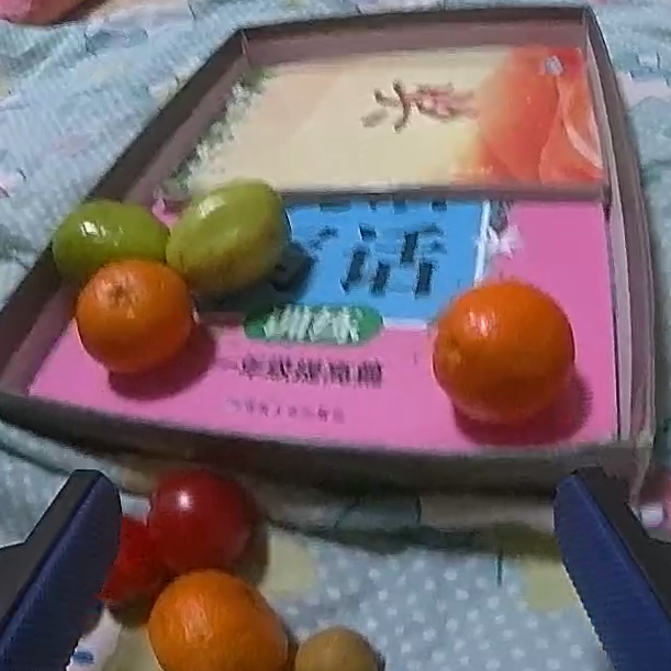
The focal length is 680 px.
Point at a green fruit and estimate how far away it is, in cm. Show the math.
Pixel: (225, 244)
Edge pixels: (205, 193), (251, 284)
Span in pixels = √((251 - 205)² + (284 - 193)²) = 102 px
Real span ≈ 3.8 cm
Depth = focal length · real span / span in pixels = 680 · 3.8 / 102 = 25.3 cm
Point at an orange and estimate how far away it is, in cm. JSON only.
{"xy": [219, 640], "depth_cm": 14.5}
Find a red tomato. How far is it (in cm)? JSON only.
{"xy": [200, 516], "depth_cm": 17.3}
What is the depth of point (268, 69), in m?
0.39
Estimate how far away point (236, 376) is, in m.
0.23
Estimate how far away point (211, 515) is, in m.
0.17
